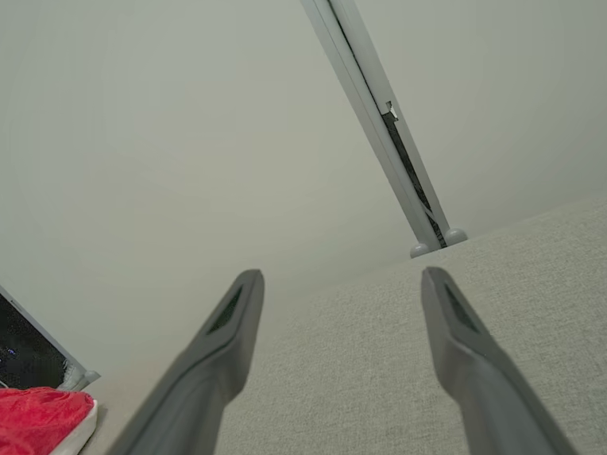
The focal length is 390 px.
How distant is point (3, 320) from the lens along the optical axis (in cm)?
158.2

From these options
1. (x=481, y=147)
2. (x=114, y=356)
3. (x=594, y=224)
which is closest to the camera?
(x=594, y=224)

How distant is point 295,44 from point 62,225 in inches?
24.83

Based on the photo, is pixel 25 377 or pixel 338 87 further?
pixel 25 377

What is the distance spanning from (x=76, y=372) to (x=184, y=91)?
4.497ft

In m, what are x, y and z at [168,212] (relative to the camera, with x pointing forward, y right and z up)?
(0.814, -0.269, 0.029)

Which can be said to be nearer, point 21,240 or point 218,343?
point 218,343

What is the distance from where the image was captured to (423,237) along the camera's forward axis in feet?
2.38

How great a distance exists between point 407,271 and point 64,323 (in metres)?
0.95

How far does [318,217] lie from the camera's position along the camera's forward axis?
748mm

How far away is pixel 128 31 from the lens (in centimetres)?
68.0

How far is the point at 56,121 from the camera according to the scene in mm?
779

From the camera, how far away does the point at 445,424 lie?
230mm

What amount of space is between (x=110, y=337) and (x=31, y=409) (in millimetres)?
576

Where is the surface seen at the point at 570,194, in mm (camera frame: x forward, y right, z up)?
(629, 454, 56)

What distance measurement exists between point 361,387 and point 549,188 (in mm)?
541

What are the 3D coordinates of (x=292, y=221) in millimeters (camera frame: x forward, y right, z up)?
(765, -20, 10)

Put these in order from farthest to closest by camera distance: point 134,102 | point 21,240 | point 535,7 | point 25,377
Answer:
point 25,377, point 21,240, point 134,102, point 535,7

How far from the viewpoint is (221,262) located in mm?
840

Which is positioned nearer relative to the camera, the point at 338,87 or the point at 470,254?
the point at 470,254

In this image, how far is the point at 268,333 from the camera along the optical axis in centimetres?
46.0

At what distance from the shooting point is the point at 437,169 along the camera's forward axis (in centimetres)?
67.1

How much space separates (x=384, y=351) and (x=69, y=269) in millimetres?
862
